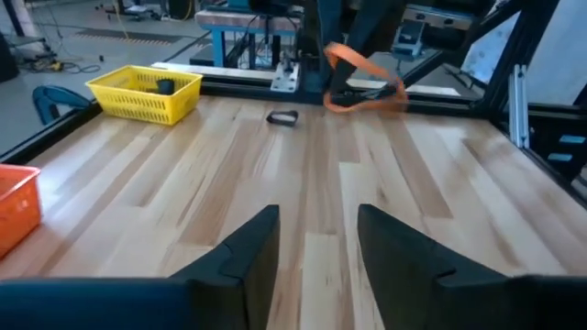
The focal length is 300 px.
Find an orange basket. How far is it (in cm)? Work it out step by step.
Pixel: (19, 195)
Endpoints: (20, 167), (20, 240)
Size in pixels = 240 - 167 = 73 px
Actual size ≈ 6.9 cm
Distance = focal length · actual size / size in pixels = 300 · 6.9 / 73 = 28.4 cm
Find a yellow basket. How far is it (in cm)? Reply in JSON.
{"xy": [139, 104], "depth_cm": 46.9}
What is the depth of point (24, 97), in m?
2.504
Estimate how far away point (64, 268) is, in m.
0.261
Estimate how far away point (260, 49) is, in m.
2.783
